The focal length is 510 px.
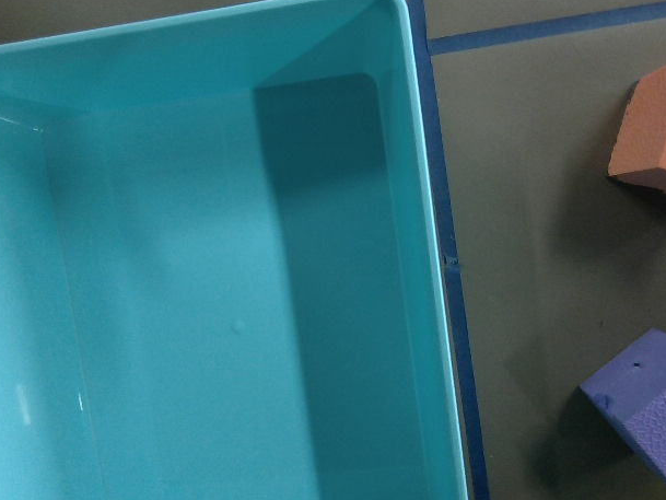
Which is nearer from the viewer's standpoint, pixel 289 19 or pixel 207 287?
pixel 289 19

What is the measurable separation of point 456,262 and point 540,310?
0.205 ft

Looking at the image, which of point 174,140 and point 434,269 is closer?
point 434,269

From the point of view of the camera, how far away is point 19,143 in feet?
1.028

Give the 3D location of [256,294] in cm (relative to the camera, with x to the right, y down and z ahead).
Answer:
(-5.1, 3.0, 33.6)

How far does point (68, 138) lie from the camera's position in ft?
1.094

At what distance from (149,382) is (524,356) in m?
0.251

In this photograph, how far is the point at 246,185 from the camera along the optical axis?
0.330 meters

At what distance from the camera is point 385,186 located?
0.324 meters

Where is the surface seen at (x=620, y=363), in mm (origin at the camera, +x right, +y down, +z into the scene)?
(182, 72, 319)

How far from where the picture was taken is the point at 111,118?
33.1 centimetres

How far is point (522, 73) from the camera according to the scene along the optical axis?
315 mm

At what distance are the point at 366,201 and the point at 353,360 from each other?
0.344ft

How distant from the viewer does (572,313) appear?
0.326 metres

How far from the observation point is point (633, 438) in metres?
0.277

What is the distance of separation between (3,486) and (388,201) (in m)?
0.275

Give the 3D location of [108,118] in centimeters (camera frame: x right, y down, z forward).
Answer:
(-14.6, -8.6, 33.1)

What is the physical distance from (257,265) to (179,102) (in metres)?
0.116

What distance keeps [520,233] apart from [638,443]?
135 mm

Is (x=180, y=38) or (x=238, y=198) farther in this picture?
(x=238, y=198)

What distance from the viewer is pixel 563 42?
31.2 centimetres
